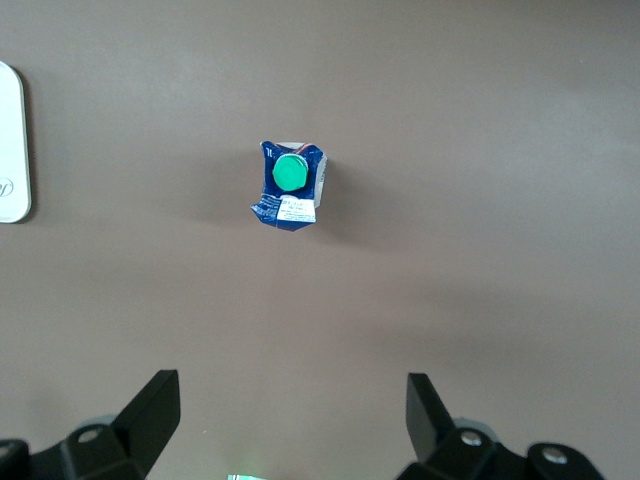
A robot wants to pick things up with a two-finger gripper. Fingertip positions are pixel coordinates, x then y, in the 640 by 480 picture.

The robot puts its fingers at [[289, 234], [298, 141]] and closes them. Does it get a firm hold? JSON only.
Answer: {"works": true}

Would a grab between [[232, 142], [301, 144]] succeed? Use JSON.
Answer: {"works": false, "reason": "slips"}

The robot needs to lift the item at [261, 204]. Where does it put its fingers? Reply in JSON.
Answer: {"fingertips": [[255, 183], [326, 190]]}

